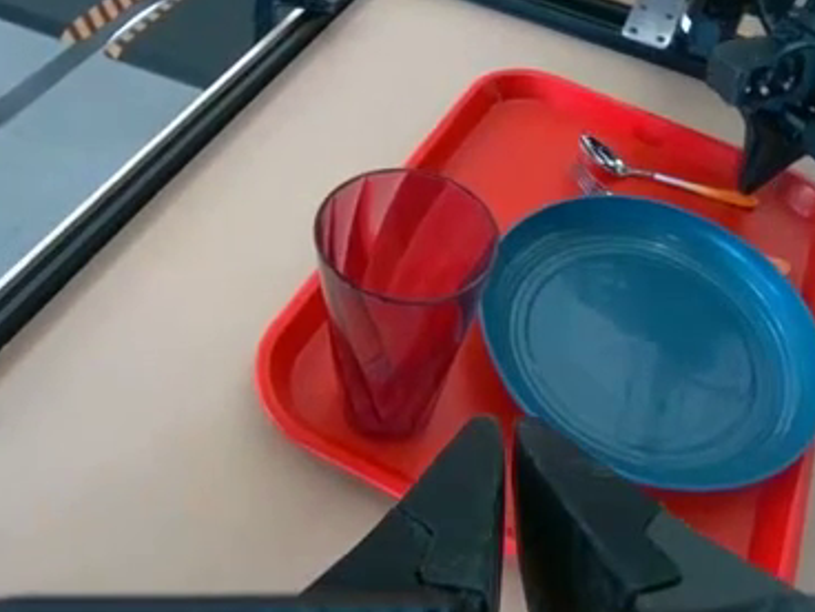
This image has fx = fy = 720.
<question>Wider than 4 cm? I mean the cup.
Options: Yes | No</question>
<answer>Yes</answer>
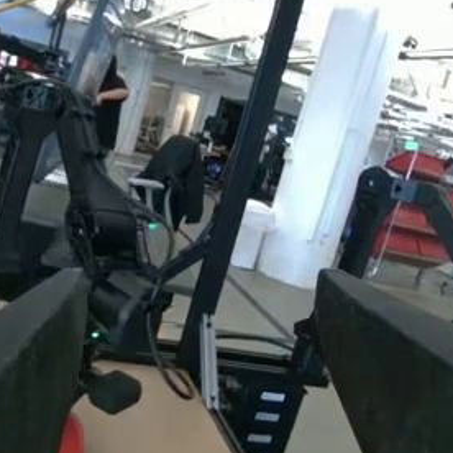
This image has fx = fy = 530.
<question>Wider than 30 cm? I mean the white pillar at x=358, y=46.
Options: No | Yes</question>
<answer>Yes</answer>
